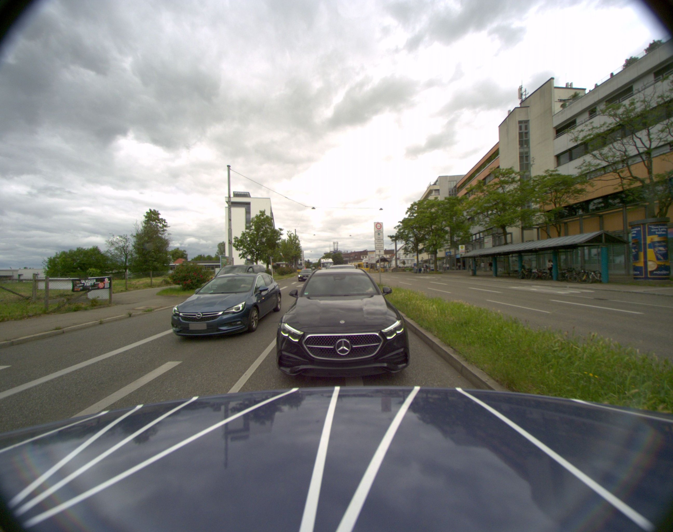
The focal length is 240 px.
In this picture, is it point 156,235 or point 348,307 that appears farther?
point 156,235

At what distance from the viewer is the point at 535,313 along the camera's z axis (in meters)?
8.24

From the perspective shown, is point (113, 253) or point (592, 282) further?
point (113, 253)

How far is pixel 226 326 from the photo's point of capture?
16.4ft

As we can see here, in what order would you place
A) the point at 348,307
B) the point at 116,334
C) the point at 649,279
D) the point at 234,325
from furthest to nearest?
the point at 649,279
the point at 116,334
the point at 234,325
the point at 348,307

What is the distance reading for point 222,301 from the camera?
5632 millimetres

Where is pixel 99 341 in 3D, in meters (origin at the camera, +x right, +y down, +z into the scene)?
(-5.96, 1.82, 5.90)

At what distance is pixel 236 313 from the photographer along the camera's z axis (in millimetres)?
5252

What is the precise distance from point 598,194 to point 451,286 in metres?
21.2

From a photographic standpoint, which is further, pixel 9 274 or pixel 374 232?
pixel 9 274

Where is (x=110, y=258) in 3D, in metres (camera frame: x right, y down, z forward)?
(-41.27, -1.79, 42.91)

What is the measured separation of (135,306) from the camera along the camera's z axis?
36.8 feet

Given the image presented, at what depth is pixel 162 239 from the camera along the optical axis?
4854 cm

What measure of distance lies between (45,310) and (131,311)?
305 cm

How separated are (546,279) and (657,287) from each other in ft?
21.9

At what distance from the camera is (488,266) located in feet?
141

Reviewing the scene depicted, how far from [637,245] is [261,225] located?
3092 centimetres

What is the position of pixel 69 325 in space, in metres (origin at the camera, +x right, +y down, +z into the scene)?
(-8.24, 1.74, 7.25)

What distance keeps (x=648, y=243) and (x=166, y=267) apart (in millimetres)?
67088

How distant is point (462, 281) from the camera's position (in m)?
23.7

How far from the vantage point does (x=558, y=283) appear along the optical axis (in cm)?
1846

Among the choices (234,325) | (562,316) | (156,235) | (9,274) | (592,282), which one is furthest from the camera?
(156,235)

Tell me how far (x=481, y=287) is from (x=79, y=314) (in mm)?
22677
